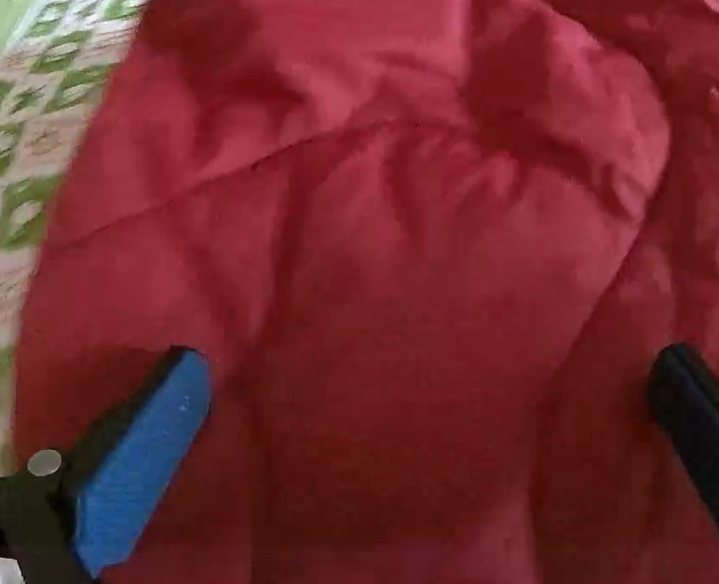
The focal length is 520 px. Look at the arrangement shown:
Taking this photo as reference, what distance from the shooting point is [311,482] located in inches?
4.39

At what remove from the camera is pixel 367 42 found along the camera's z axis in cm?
14.2

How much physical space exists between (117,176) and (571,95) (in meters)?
0.14

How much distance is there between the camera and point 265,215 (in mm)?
129

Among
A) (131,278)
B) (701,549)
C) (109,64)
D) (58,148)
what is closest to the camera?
(701,549)

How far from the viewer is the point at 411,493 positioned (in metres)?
0.11

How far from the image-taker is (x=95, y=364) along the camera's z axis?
0.406ft

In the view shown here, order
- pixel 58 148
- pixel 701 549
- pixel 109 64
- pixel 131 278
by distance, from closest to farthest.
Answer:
pixel 701 549, pixel 131 278, pixel 58 148, pixel 109 64

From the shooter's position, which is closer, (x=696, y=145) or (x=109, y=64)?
(x=696, y=145)

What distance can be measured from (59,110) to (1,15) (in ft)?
0.61

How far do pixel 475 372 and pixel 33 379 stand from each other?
0.12m

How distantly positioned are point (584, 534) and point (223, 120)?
0.462ft

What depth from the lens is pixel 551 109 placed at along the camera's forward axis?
14.0 centimetres

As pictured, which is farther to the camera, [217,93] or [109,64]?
[109,64]

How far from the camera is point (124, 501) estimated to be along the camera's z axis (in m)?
0.08

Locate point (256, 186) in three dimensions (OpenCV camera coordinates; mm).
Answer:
(-27, -27, 132)

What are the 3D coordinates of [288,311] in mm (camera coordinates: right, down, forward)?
(-17, 5, 121)

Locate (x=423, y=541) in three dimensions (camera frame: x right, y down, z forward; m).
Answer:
(0.012, 0.056, 0.106)

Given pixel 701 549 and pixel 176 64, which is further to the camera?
pixel 176 64

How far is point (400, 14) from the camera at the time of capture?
146 mm

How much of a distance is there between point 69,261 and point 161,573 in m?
0.09

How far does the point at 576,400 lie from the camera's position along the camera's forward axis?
11.2 cm

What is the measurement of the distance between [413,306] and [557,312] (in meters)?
0.04
